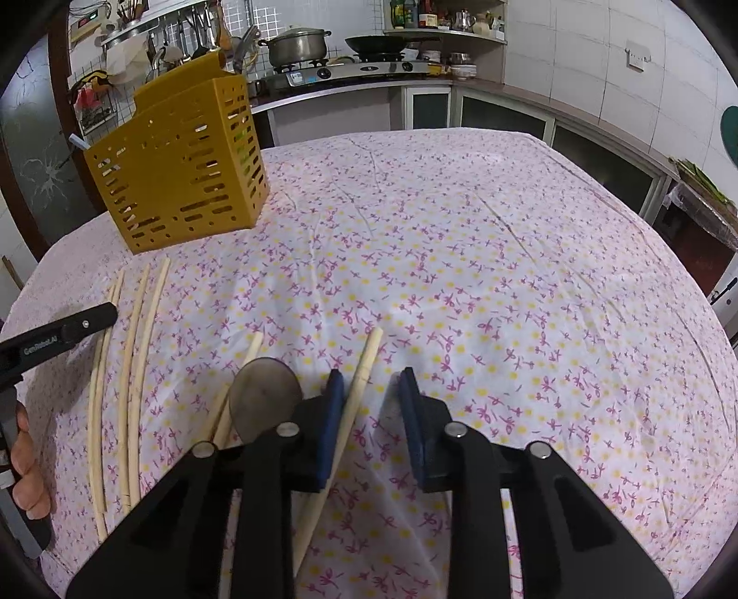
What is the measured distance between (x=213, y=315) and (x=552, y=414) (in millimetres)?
193

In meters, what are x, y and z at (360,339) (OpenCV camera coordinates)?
(-0.005, 0.018, 0.140)

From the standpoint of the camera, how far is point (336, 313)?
0.15m

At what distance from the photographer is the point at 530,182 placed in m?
0.24

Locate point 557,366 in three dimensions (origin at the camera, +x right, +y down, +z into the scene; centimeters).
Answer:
(9.5, 3.2, 11.8)

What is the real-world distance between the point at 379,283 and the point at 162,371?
142 mm

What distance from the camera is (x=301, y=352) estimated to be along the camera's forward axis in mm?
137

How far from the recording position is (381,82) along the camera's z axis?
34.34 inches

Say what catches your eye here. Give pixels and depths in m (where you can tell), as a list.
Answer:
- metal spoon [265,392]: 0.117 m
- yellow slotted utensil holder [184,170]: 0.169 m
- single chopstick [364,368]: 0.129 m
- pot [297,46]
- cloth-covered table [507,276]: 0.159 m

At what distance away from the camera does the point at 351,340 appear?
0.14m

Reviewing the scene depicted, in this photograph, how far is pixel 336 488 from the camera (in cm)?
9.4

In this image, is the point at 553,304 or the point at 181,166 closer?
the point at 553,304

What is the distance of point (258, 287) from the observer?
0.17 m

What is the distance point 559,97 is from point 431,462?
1861 millimetres

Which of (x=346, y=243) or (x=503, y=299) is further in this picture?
(x=346, y=243)

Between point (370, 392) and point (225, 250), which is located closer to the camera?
point (370, 392)

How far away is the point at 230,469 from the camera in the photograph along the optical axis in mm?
62

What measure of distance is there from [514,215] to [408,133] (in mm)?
233
